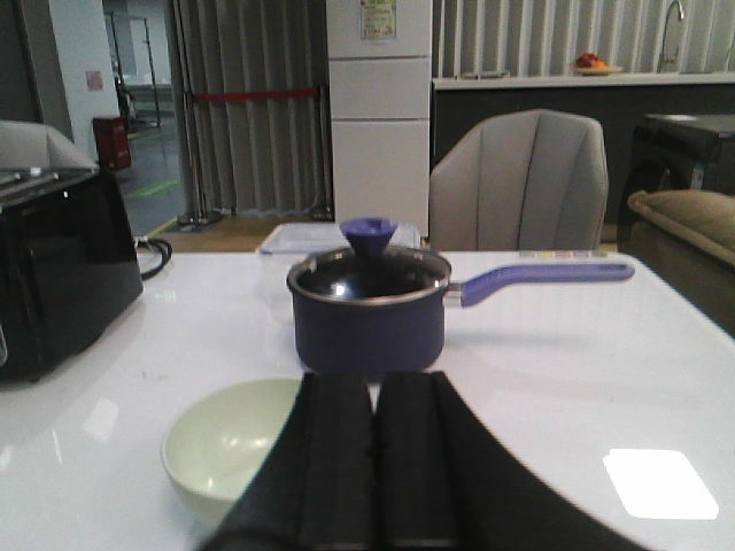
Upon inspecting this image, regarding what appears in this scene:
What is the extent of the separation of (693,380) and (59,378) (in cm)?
63.2

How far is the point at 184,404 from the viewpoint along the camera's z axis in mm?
534

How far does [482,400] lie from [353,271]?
0.585 feet

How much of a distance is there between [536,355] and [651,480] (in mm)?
196

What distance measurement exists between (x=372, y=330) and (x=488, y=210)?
1198mm

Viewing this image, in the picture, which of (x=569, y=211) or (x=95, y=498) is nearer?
(x=95, y=498)

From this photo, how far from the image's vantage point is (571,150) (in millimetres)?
1505

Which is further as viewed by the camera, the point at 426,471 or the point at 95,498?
the point at 95,498

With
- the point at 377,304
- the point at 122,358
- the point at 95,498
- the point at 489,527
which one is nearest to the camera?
the point at 489,527

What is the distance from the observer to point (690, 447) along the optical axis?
1.505 ft

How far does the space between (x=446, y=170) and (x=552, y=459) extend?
4.053 feet

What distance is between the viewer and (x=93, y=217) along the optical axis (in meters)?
0.647

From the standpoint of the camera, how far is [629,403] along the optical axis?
51.9cm

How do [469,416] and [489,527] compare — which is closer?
[489,527]

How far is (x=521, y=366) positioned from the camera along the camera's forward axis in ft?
1.916

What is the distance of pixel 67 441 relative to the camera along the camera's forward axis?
0.484 metres

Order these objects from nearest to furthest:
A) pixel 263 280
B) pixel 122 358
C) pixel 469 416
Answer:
pixel 469 416 → pixel 122 358 → pixel 263 280

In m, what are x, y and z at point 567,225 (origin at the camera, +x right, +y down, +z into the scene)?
(0.536, -0.096, 1.493)

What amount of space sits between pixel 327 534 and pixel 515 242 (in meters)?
1.648

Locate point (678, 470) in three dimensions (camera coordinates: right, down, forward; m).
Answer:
(0.238, 0.158, 0.433)

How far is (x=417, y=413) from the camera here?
0.101m

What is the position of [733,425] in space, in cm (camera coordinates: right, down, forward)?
(31.4, 13.9, 48.4)

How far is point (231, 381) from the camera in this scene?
0.573m
